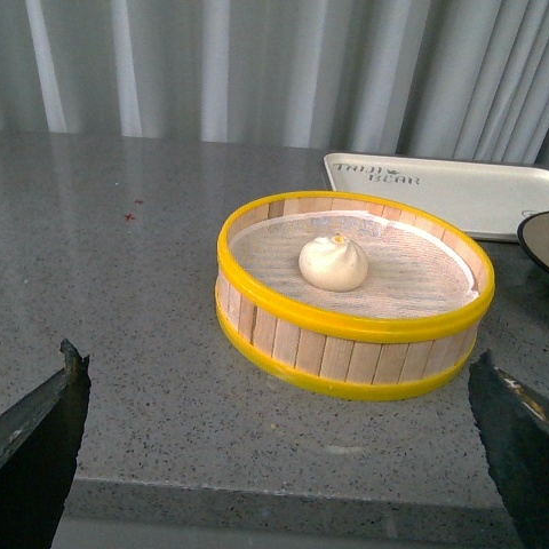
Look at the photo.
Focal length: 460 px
how far in front of the tool tip is the steamer basket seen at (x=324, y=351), along the approach
Give it in inches. Answer: Around 6.2 in
L/R offset to the cream-white bun from the tips? Give it in inches. Answer: 2.8 in right
From the fingertips, how far forward (along the gripper axis) is the cream-white bun? Give it in inches. Answer: Around 9.8 in
Is the steamer basket located on the left relative to the gripper in this image? Answer: No
